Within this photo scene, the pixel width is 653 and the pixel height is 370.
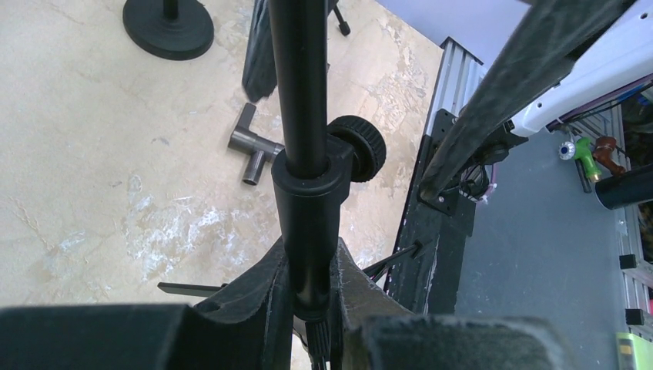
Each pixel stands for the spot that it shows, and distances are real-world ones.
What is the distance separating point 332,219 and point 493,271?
51.8cm

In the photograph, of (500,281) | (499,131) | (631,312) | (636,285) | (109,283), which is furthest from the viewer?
(636,285)

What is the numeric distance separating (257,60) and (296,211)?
1.95 inches

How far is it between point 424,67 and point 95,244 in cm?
60.0

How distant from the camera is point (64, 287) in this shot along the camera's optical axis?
30.7 centimetres

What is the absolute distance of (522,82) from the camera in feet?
0.266

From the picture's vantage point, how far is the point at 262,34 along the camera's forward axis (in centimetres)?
9.8

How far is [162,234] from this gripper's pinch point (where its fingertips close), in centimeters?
27.3

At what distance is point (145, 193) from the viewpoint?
362 mm

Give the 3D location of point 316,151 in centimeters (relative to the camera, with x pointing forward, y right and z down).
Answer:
(7.9, -0.4, -0.9)

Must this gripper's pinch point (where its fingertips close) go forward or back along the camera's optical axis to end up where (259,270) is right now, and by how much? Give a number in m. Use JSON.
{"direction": "back", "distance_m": 0.049}

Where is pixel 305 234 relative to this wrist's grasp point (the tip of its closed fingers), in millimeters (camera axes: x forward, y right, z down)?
(-53, 0, -11)

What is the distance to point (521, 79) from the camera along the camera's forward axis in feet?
0.263

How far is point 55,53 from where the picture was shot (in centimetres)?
37.3

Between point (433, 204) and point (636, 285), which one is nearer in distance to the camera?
point (433, 204)

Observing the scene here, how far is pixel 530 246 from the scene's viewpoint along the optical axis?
1.911ft

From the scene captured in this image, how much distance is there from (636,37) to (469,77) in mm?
372

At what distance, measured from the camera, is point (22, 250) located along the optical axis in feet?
0.996

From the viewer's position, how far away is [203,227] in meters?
0.376

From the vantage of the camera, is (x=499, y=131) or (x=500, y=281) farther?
(x=500, y=281)

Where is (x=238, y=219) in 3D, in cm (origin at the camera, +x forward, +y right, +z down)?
(39.5, -11.2, 3.8)

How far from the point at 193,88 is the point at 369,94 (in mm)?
277

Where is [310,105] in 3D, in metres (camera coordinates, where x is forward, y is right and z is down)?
(0.071, -0.005, -0.018)

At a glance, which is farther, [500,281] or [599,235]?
[599,235]

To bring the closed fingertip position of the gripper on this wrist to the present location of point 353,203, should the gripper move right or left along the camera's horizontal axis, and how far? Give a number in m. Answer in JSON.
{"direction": "right", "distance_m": 0.038}

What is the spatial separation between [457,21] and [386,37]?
6.49 inches

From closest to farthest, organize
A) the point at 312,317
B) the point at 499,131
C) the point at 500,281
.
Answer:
the point at 312,317 < the point at 499,131 < the point at 500,281
